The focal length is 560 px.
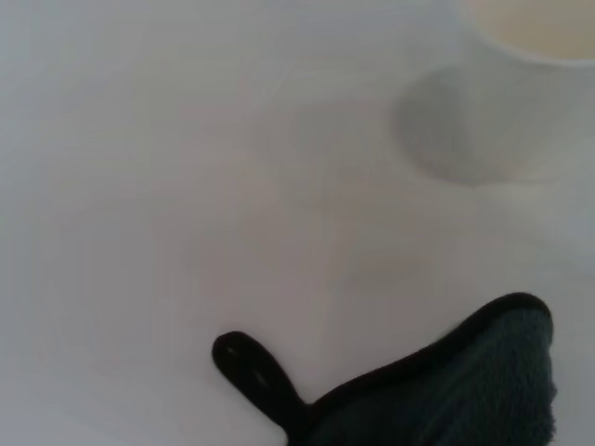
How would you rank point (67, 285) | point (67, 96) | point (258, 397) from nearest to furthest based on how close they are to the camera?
point (258, 397), point (67, 285), point (67, 96)

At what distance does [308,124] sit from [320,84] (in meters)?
0.028

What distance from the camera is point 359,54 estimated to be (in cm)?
30.8

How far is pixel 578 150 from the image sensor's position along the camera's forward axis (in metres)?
0.261

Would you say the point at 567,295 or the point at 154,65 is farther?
the point at 154,65

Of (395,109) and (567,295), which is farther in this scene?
(395,109)

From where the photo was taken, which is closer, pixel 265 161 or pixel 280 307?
pixel 280 307

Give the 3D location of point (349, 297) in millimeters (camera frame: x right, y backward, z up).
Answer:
(24, -239, -31)

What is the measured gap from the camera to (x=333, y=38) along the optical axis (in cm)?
31.7

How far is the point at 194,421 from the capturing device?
0.221 metres

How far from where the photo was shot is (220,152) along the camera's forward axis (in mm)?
286

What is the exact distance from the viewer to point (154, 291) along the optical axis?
0.824 feet

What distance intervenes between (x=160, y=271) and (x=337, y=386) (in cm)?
9.4

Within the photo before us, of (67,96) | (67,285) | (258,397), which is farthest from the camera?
(67,96)

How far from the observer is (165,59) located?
1.061 ft

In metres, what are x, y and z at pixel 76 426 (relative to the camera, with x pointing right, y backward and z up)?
(-0.085, -0.226, -0.079)

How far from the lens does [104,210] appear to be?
0.276 m

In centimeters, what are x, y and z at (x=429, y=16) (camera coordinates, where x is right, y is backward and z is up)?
(7.7, -31.6, 11.6)

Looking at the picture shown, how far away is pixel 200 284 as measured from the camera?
250mm

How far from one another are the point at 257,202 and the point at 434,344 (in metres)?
0.103

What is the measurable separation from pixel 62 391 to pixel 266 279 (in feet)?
0.310

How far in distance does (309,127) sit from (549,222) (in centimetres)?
12.0

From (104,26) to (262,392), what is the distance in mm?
243
